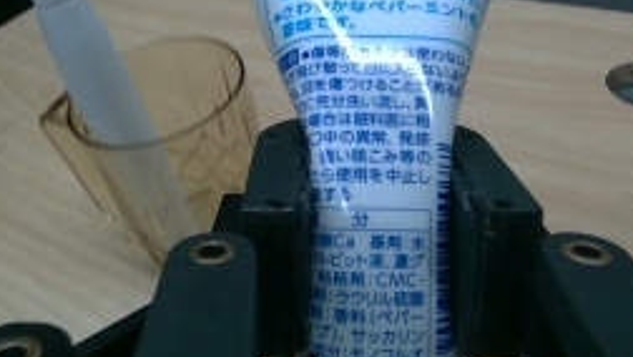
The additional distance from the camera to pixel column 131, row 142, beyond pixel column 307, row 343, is 0.141 metres.
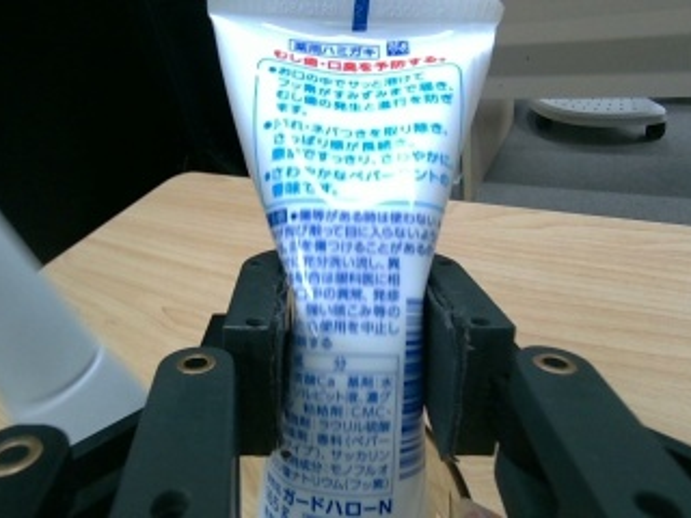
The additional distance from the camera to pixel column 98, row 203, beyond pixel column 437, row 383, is 1.295 metres.
